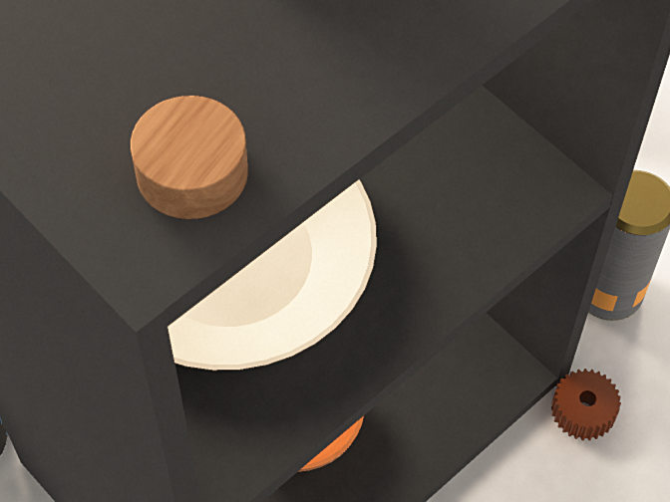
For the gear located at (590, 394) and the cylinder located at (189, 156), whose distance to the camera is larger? the gear
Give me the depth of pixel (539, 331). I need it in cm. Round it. 109 cm
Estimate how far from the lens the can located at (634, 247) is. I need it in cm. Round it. 105 cm
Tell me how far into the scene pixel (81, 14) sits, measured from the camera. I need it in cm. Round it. 65 cm
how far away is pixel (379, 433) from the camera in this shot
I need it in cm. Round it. 109 cm
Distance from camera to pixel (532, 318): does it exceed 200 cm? no
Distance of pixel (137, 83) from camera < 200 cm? yes
